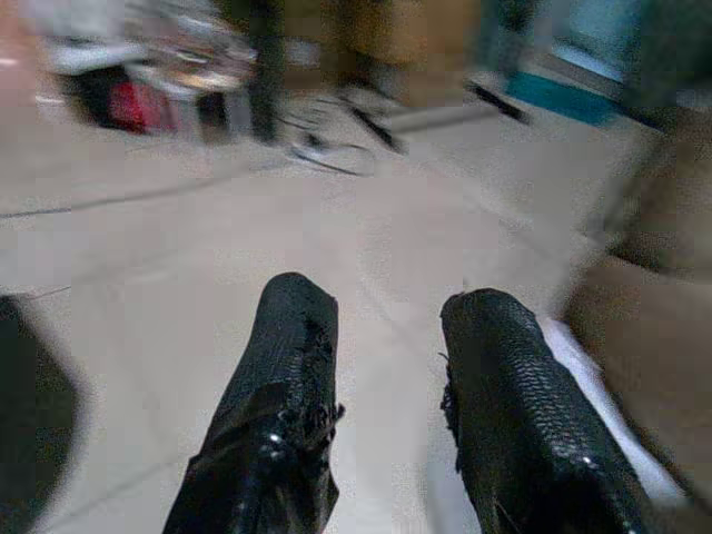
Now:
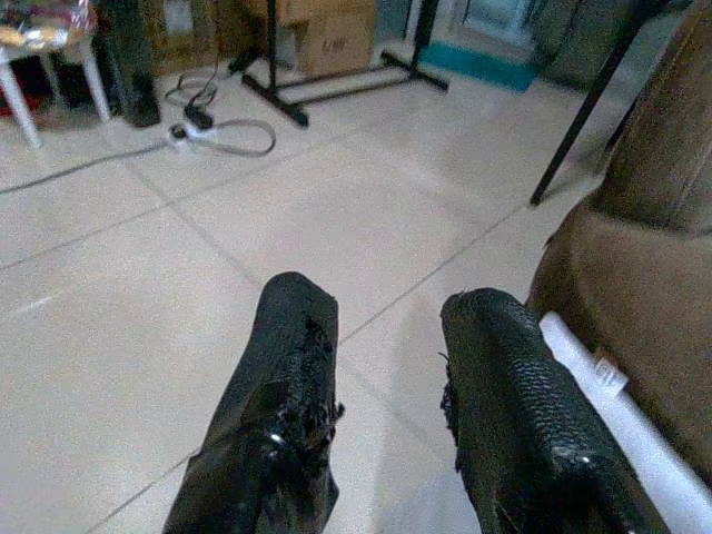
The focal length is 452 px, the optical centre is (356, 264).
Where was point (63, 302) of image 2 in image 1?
[219, 277]
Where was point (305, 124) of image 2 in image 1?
[400, 150]
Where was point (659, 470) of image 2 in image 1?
[601, 418]
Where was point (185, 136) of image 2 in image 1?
[303, 155]
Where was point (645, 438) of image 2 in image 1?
[600, 402]
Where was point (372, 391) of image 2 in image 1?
[432, 368]
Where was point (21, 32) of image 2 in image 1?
[204, 78]
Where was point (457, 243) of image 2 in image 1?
[517, 262]
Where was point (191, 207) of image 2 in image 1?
[307, 215]
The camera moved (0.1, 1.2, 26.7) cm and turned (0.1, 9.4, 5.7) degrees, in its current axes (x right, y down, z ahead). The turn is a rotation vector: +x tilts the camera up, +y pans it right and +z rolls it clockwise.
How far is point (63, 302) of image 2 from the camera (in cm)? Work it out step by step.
Same point in image 1: (219, 277)
Lens distortion: small
Without the rotation = (219, 277) rotated by (-0.1, -9.4, -5.7) degrees = (135, 297)
Disparity in x = 135 - 63 = 72 px
Pixels from centre = 135 - 356 = -221 px
Depth = (focal length × move right - pixels from centre × move ahead) / disparity = (452 × 0.1 - (-221) × 26.7) / 72 = (45.2 - (-5900.7)) / 72 = 5945.9 / 72 = 82.6 cm
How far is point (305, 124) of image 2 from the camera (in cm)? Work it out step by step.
Same point in image 1: (400, 150)
Lens distortion: small
Without the rotation = (400, 150) rotated by (-0.1, -9.4, -5.7) degrees = (314, 151)
Disparity in y = 151 - 124 = 27 px
Pixels from centre = 151 - 264 = -113 px
Depth = (focal length × move down - pixels from centre × move ahead) / disparity = (452 × 1.2 - (-113) × 26.7) / 27 = (542.4 - (-3017.1)) / 27 = 3559.5 / 27 = 131.8 cm
